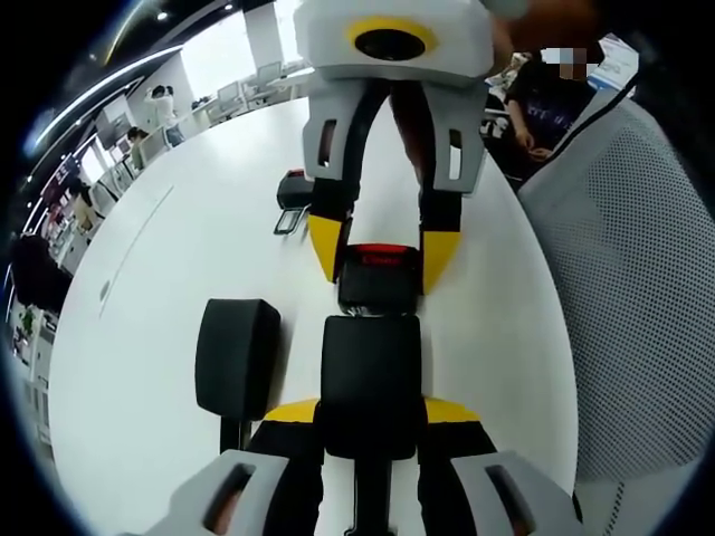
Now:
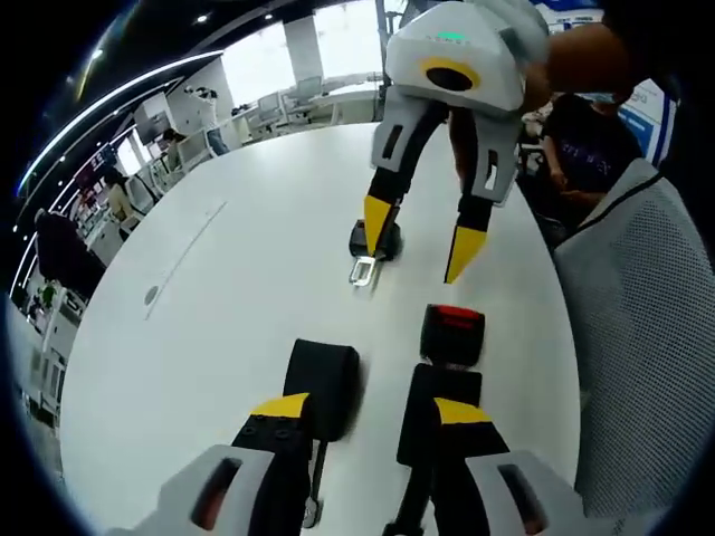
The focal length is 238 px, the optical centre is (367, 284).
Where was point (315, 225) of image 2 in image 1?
[249, 191]
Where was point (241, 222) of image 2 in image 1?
[183, 203]
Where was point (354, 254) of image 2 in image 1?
[283, 205]
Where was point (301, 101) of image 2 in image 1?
[260, 87]
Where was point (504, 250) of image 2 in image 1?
hidden
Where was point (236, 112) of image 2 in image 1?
[196, 105]
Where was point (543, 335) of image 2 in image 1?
[512, 282]
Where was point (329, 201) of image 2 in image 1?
[265, 167]
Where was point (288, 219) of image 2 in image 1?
[225, 190]
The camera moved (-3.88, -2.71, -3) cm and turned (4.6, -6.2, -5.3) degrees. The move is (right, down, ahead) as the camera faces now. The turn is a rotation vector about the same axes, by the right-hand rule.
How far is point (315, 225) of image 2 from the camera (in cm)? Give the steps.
In image 1: (249, 191)
Lens distortion: too large to triangulate
Estimated depth ≈ 30.7 cm
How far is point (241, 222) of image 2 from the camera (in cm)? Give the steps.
In image 1: (183, 203)
Lens distortion: too large to triangulate
Estimated depth ≈ 34.1 cm
